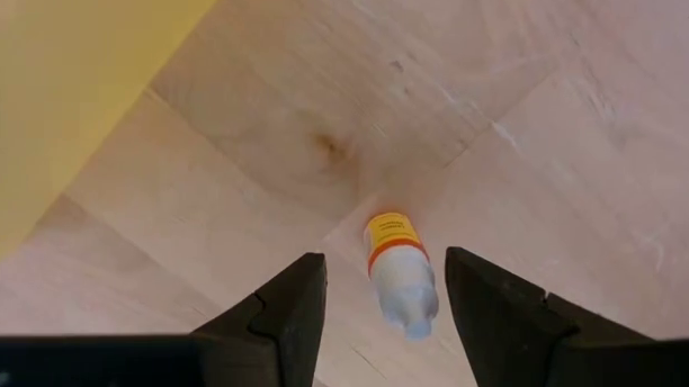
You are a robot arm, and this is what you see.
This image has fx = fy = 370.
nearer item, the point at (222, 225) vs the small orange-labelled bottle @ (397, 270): The small orange-labelled bottle @ (397, 270).
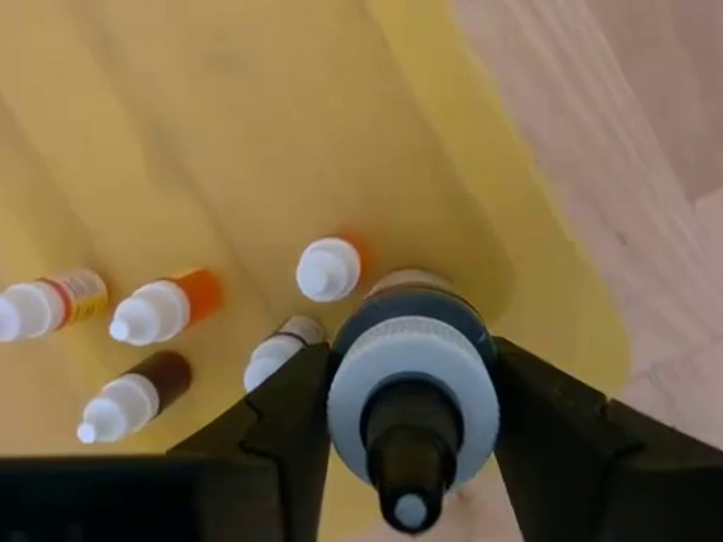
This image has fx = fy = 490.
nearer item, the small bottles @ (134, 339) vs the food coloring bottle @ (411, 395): The food coloring bottle.
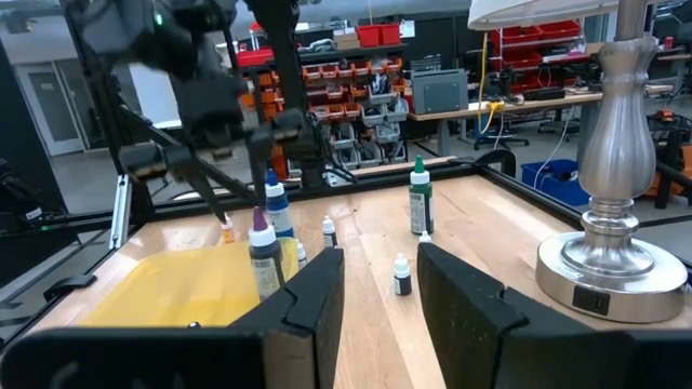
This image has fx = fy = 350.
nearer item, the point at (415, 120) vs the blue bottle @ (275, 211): The blue bottle @ (275, 211).
